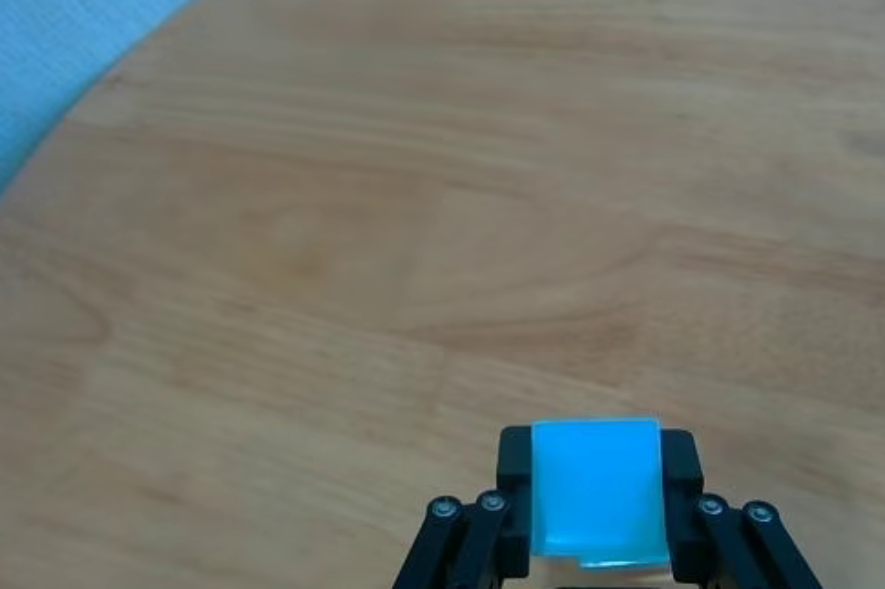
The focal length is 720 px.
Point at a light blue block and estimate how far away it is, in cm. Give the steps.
Position in the image: (599, 509)
Edges: (597, 420), (601, 566)
Apparent size = √((601 − 597)² + (566 − 420)²) = 146 px
Actual size ≈ 3.1 cm
Distance = focal length × actual size / apparent size = 720 × 3.1 / 146 = 15.3 cm
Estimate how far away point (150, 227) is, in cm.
35.9
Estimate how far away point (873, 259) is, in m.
0.285
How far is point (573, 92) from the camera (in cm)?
34.6
